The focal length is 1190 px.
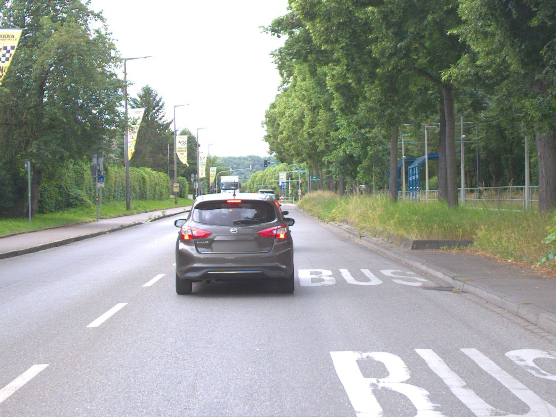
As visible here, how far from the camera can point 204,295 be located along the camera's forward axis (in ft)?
58.0

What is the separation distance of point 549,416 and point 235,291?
10565 mm

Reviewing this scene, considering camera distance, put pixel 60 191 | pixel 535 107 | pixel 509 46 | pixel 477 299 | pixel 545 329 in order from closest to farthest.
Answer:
pixel 545 329, pixel 477 299, pixel 509 46, pixel 535 107, pixel 60 191

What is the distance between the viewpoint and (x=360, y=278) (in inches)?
812

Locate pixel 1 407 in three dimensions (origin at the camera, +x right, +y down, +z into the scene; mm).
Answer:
(-1997, 1425, 8566)

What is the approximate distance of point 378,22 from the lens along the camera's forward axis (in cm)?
3172

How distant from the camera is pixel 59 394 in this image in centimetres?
899

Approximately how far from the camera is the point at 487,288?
57.5ft

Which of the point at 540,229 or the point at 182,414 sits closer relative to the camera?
the point at 182,414

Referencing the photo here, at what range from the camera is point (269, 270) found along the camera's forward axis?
16733 millimetres

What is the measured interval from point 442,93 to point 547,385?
31682 millimetres

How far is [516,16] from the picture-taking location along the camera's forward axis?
20.4 m

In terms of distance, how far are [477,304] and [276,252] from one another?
2.87m

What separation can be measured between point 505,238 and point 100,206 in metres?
48.6

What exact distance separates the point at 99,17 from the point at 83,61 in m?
2.98

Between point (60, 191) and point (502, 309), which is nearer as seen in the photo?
point (502, 309)

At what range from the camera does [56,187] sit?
70.8 metres

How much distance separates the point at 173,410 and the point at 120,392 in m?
0.90

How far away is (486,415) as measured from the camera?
8.21m

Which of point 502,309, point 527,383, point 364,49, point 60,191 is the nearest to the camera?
point 527,383

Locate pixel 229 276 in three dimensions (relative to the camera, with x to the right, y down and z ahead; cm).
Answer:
(-68, 95, 1678)

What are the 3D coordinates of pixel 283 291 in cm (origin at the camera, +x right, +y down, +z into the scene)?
(8, 126, 1830)

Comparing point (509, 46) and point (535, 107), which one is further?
point (535, 107)
